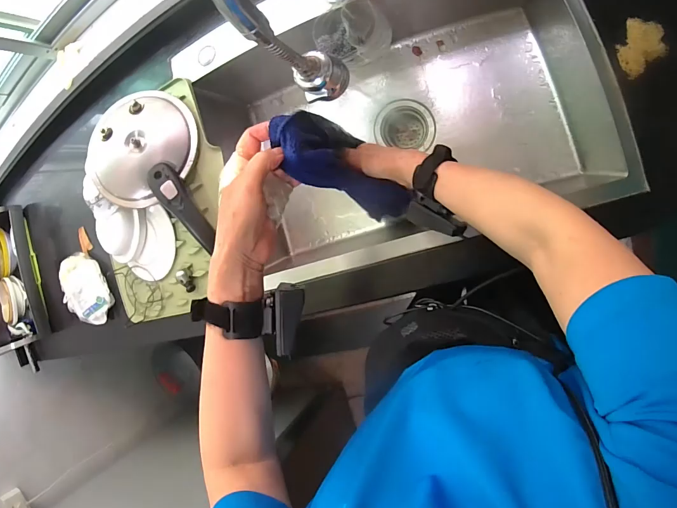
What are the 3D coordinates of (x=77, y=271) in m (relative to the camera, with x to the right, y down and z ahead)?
(-0.588, 0.037, 0.734)

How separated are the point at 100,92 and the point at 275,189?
0.607 m

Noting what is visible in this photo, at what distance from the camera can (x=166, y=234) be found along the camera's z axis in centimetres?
64.1

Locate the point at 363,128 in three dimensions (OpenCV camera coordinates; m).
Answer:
(0.045, -0.239, 0.714)

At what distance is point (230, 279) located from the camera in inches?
13.60

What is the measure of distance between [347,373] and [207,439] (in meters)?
1.353

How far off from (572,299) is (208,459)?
1.144ft

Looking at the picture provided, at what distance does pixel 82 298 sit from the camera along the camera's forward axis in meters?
0.722

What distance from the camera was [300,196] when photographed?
780 millimetres

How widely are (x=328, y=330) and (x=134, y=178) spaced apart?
1222 mm

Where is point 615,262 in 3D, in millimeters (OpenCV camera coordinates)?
(177, 5, 204)

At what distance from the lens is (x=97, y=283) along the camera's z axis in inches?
28.87

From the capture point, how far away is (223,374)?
342 mm

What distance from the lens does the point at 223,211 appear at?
0.342m

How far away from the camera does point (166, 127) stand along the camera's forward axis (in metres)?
0.574

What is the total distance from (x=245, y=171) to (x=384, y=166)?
186mm

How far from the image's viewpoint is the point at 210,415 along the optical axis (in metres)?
0.340
